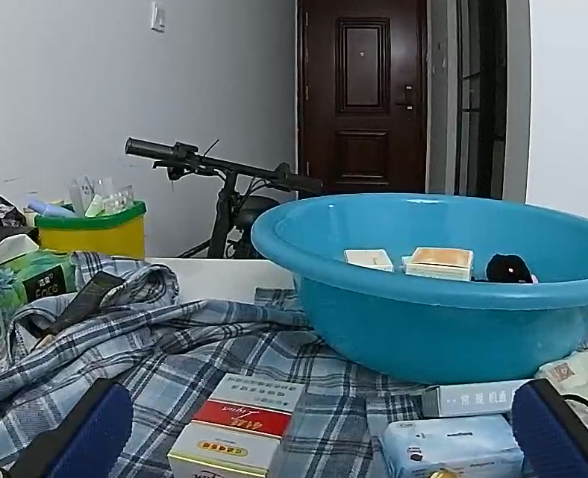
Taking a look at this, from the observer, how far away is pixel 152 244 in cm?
142.9

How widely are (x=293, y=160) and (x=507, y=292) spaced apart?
13.175 ft

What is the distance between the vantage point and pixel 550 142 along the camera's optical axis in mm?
1452

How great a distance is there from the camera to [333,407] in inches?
11.66

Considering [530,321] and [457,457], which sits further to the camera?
[530,321]

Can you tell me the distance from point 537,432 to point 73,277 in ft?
1.573

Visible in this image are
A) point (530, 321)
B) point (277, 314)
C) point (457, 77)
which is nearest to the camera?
point (530, 321)

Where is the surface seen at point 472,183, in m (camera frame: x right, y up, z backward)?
(1.125, 0.359, -2.735)

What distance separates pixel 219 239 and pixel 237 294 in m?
0.535

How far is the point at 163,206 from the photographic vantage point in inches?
59.32

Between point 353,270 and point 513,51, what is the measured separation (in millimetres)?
1739

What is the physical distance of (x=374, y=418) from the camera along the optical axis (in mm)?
278

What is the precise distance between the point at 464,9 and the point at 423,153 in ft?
5.192

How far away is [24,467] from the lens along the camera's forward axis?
6.7cm

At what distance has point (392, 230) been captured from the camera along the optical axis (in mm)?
525

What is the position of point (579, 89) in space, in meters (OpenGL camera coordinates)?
(1.031, 0.557, -1.375)

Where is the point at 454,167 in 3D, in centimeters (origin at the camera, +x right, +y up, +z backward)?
(118.0, 53.6, -322.9)

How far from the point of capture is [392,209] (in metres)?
0.529

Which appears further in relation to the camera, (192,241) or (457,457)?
(192,241)

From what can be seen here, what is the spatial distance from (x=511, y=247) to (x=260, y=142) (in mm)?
2490

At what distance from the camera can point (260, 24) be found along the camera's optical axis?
2667mm

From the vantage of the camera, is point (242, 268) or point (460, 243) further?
point (242, 268)

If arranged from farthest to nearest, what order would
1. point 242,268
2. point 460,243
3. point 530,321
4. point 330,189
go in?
1. point 330,189
2. point 242,268
3. point 460,243
4. point 530,321
